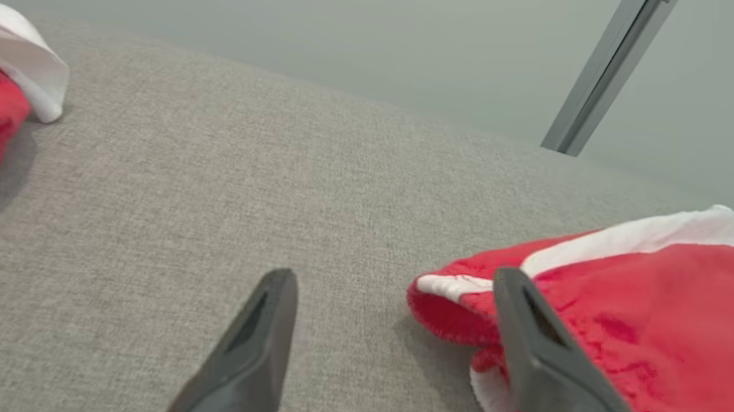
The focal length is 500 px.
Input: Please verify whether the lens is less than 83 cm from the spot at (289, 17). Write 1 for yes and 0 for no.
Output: 1
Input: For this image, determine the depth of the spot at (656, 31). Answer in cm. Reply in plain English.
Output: The estimated depth of the spot at (656, 31) from the camera is 57.1 cm.
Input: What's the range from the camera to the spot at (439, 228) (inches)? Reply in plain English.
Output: Seen from the camera, the spot at (439, 228) lies at a depth of 9.5 in.
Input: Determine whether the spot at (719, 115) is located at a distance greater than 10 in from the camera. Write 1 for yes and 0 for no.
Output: 1
